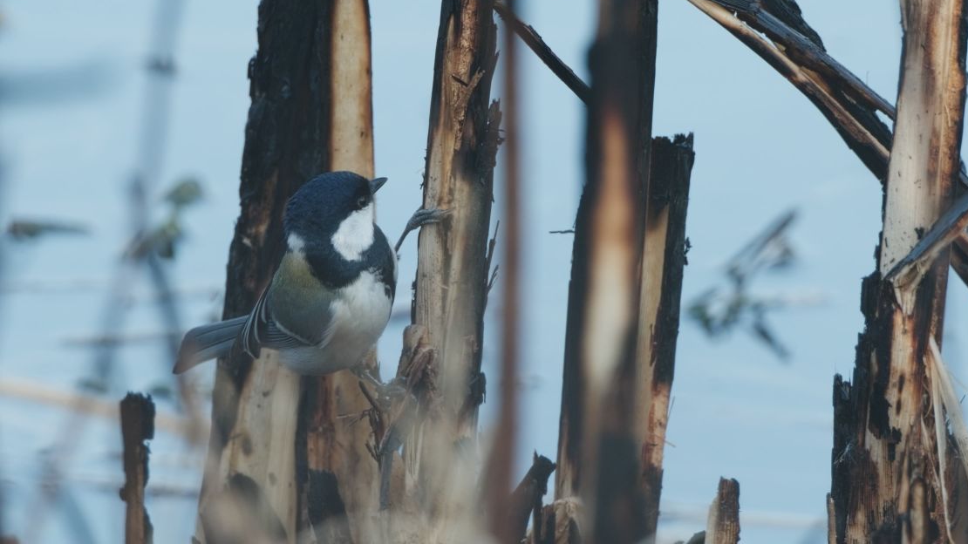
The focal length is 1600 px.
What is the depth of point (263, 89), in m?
0.782
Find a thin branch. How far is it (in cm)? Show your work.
Pixel: (545, 52)
Edges: (497, 3), (589, 102)
Apparent size = √((589 - 497)² + (102 - 3)²) = 135 px
True size ≈ 5.4 cm
Distance from the camera = focal length · true size / apparent size = 1600 · 5.4 / 135 = 64.0 cm
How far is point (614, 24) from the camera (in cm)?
35.2
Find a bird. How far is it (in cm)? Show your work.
Pixel: (317, 285)
Edges: (181, 372), (386, 180)
Apparent size = √((386 - 181)² + (372 - 180)²) = 281 px
True size ≈ 15.2 cm
Distance from the camera = focal length · true size / apparent size = 1600 · 15.2 / 281 = 86.5 cm
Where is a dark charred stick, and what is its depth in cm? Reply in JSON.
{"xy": [848, 107], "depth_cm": 64.0}
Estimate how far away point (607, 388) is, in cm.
36.2
